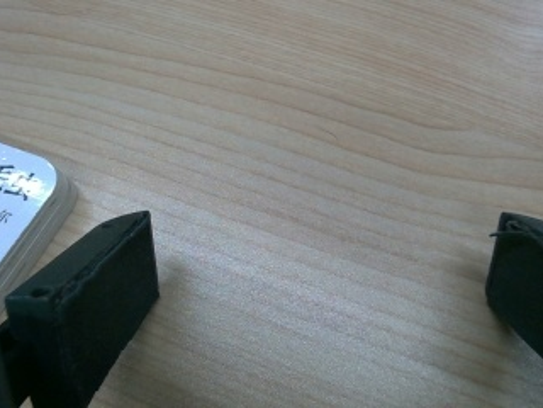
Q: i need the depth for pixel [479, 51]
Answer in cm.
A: Approx. 13.5 cm.
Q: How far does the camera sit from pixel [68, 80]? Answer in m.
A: Approx. 0.137 m.
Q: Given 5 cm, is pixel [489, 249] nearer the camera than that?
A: No.
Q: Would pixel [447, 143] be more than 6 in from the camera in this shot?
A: No.
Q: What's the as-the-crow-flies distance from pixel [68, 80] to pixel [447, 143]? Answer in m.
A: Approx. 0.135 m.
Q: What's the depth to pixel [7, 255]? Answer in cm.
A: Approx. 9.5 cm.
